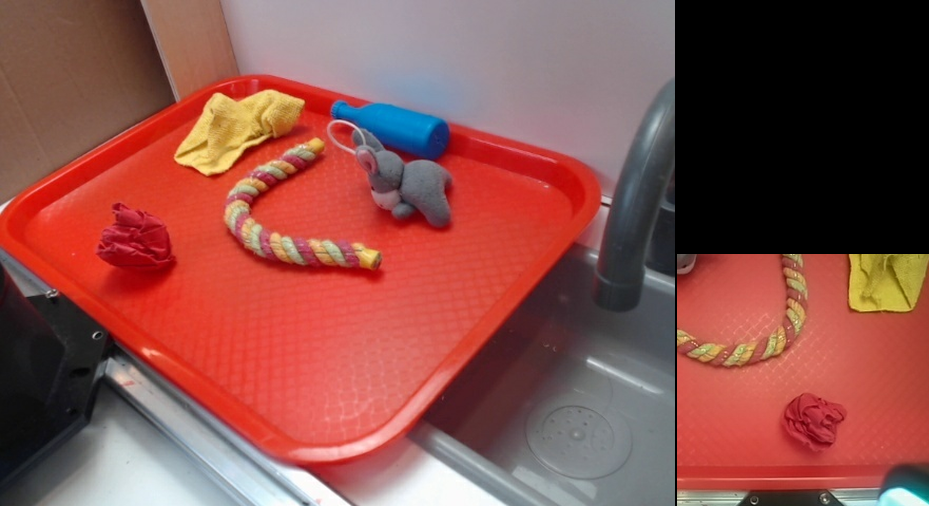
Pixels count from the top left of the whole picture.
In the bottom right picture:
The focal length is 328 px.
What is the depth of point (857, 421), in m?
0.284
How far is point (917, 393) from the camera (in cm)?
28.7
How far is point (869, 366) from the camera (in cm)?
28.7
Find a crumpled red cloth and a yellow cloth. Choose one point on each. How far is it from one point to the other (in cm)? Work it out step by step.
Crumpled red cloth: at (813, 421), depth ~ 25.2 cm
Yellow cloth: at (887, 255), depth ~ 27.1 cm
Difference in the image plane ~ 15.5 cm
Depth difference = 27.1 - 25.2 = 1.9 cm
Total distance = sqrt(difference in the image plane**2 + depth difference**2) = sqrt(15.5**2 + 1.9**2) = 15.6 cm
